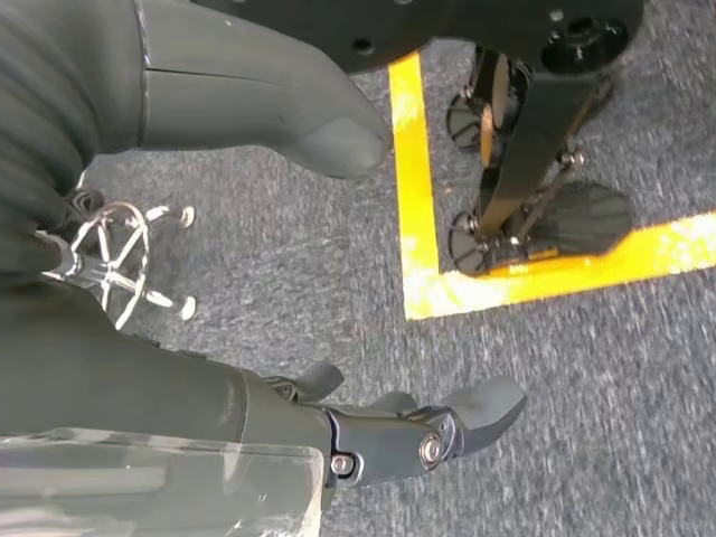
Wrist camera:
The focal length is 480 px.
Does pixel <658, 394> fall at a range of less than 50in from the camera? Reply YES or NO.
YES

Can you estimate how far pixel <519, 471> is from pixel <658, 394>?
8in

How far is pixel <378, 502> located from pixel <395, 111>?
27in

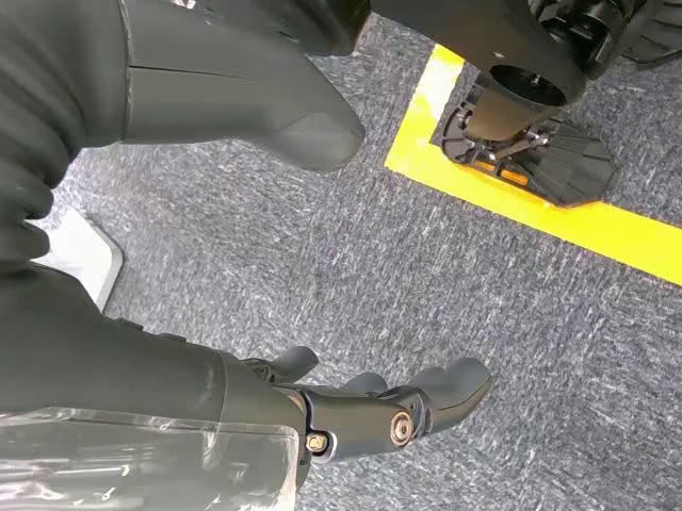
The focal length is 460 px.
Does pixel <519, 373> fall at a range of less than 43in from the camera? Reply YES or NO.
YES

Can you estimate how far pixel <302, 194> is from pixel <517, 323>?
19in

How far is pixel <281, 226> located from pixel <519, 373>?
21in

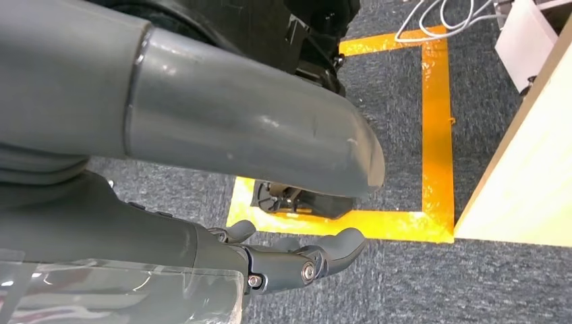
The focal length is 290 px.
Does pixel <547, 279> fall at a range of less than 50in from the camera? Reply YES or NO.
YES

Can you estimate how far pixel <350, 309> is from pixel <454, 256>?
10in

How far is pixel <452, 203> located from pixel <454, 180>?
2in

